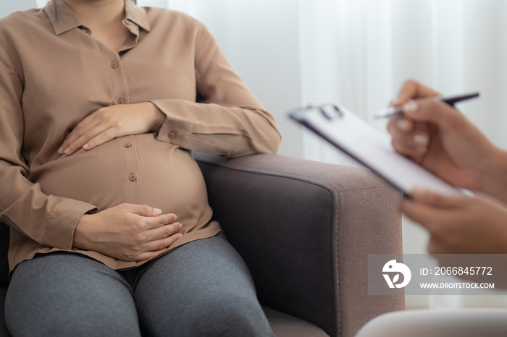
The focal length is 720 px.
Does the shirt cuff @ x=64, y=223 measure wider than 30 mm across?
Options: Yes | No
Yes
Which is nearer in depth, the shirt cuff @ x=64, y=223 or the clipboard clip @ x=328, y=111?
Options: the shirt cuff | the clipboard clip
the clipboard clip
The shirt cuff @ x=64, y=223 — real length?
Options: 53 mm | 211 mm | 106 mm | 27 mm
106 mm
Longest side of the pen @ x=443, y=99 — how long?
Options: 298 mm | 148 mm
148 mm
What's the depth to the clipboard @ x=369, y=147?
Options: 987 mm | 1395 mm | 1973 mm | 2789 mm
987 mm
